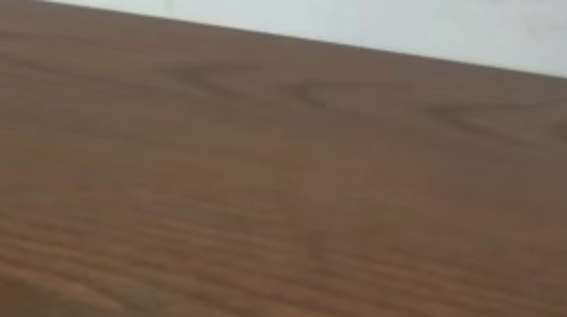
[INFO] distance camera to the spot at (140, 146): 17 inches
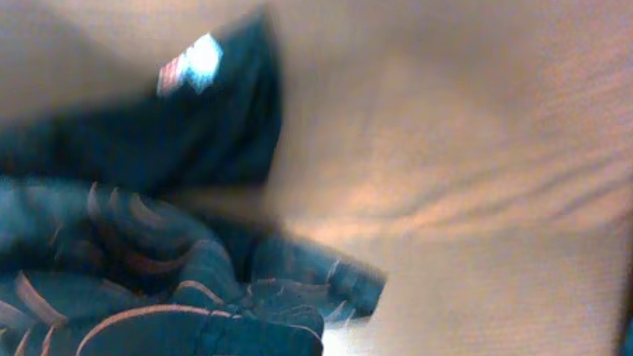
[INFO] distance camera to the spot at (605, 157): 15 inches
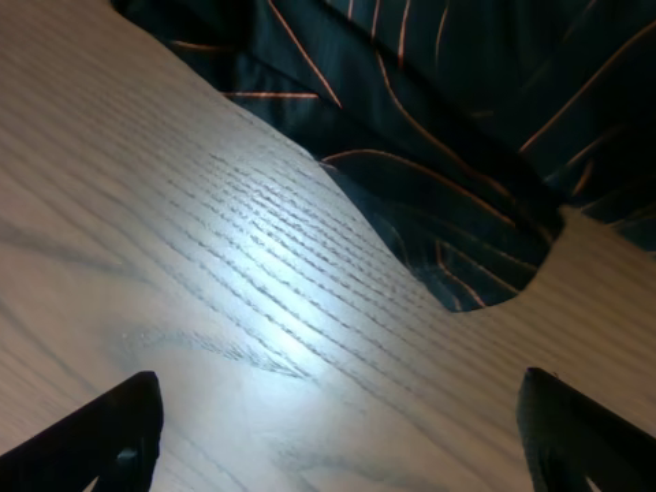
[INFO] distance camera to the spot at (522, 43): 5 inches
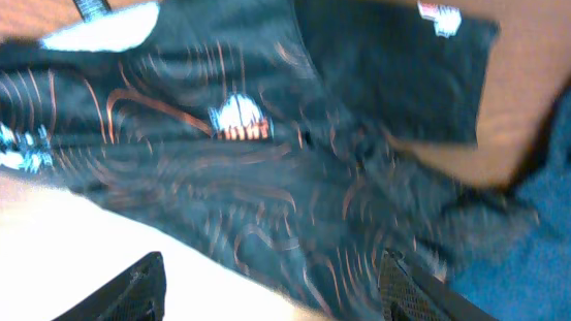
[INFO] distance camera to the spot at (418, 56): 16 inches
